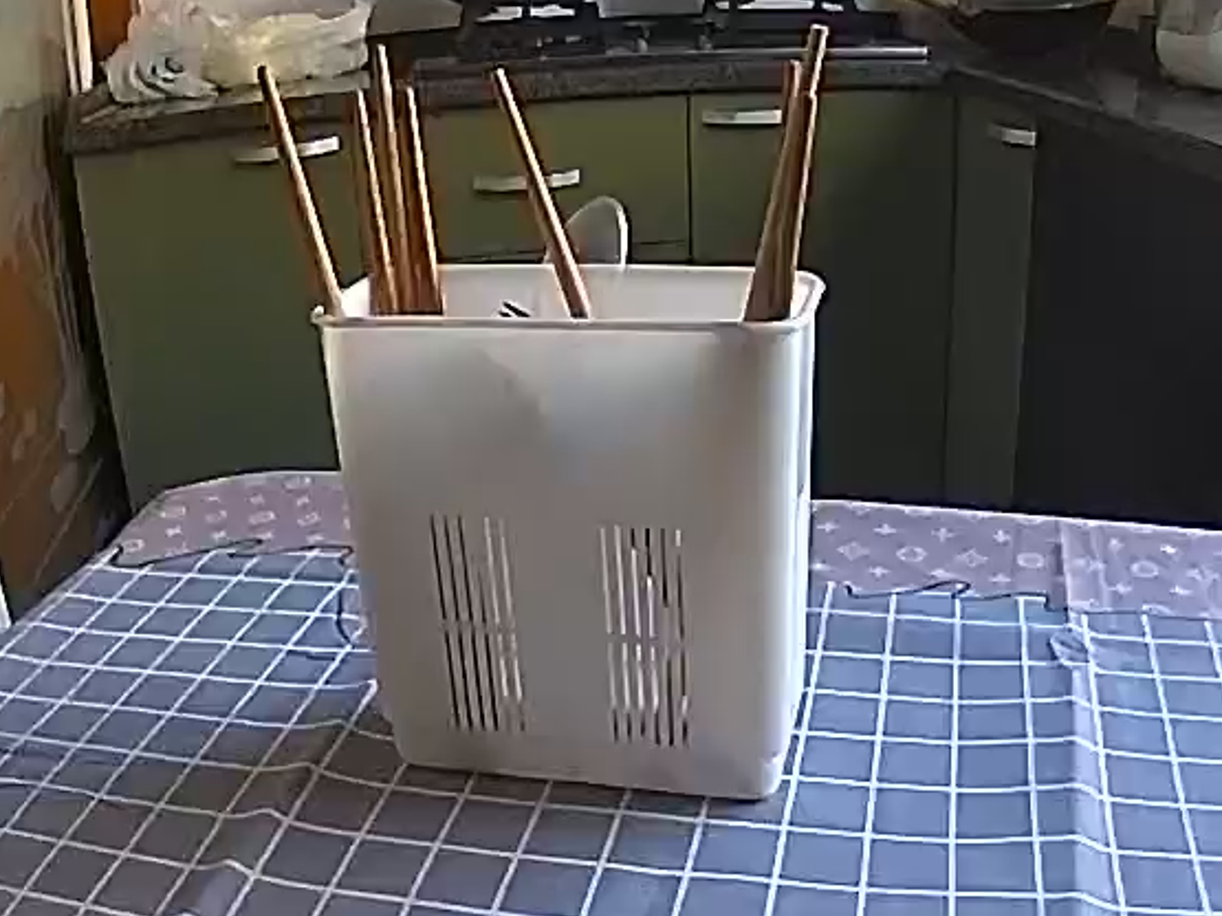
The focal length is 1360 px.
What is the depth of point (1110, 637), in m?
0.523
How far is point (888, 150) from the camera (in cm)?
188.0
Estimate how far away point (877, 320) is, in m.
2.020
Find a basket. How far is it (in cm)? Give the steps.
Position in the image: (577, 507)
Edge pixels: (351, 515), (806, 536)
Span in pixels = sqrt((806 - 351)**2 + (536 - 515)**2) = 455 px
Physical span ~ 13.9 cm
Distance from the camera = focal length * physical span / span in pixels = 1360 * 13.9 / 455 = 41.5 cm
